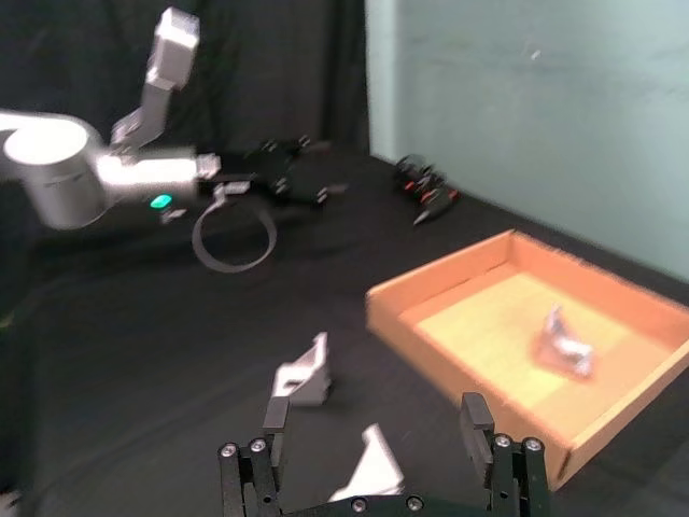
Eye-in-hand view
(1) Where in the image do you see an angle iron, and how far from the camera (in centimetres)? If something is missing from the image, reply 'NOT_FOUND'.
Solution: (370,470), 24.1 cm
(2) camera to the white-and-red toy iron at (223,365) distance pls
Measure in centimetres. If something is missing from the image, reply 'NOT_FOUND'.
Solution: NOT_FOUND
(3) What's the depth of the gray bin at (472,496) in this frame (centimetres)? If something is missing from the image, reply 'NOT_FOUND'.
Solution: NOT_FOUND
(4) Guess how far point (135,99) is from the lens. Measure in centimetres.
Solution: 79.5 cm.
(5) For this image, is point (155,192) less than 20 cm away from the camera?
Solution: No.
